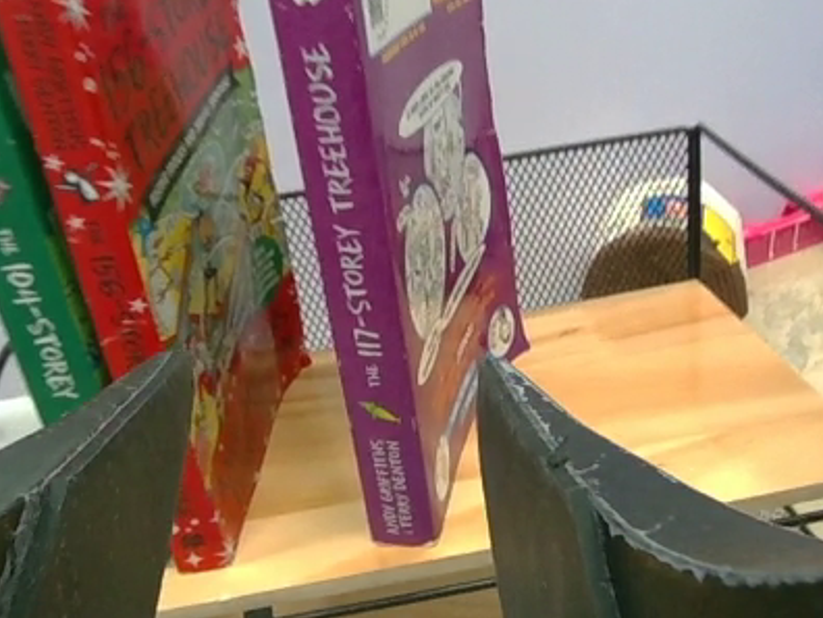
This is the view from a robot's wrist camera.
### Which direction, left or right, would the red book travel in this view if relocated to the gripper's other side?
right

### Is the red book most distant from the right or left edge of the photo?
right

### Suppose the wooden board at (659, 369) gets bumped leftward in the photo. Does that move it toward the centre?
yes

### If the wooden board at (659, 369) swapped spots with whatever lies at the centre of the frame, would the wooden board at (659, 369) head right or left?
left

